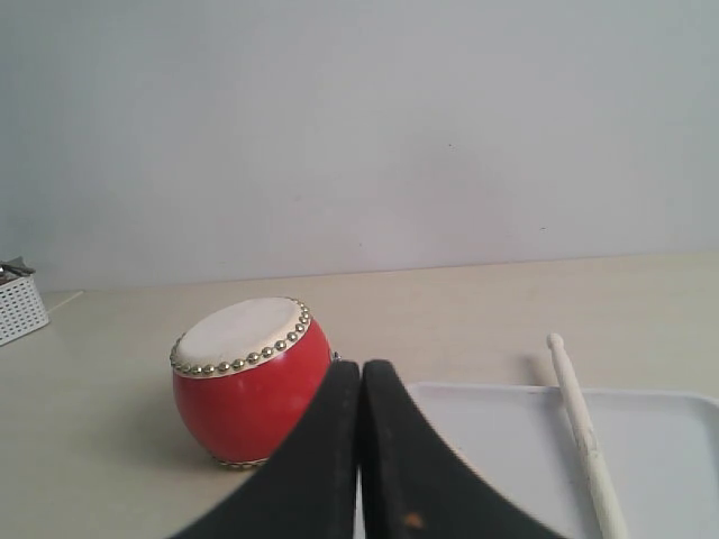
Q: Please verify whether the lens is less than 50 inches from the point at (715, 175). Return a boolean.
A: true
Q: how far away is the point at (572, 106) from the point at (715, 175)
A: The segment joining the point at (715, 175) and the point at (572, 106) has a length of 6.2 inches.
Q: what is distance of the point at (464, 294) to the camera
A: The camera sees the point at (464, 294) at a depth of 25.2 inches.
